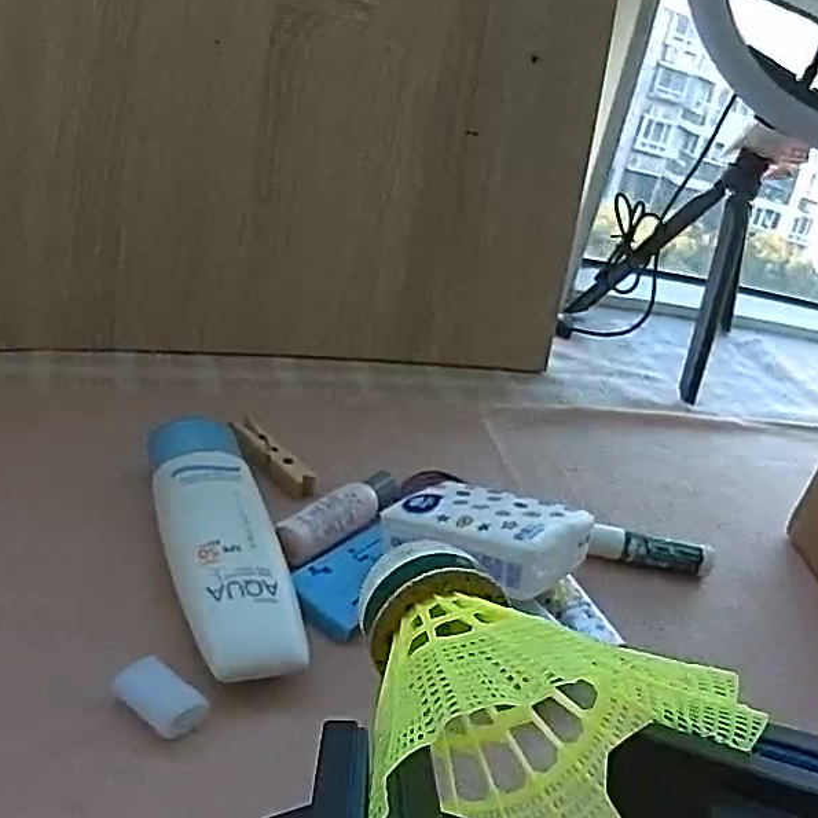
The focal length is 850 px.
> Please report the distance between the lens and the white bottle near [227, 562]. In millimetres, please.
320 mm
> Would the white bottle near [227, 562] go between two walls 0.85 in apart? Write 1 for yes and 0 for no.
0
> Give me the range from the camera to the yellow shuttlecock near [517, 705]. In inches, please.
4.7 in
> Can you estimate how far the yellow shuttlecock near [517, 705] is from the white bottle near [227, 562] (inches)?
8.5 in
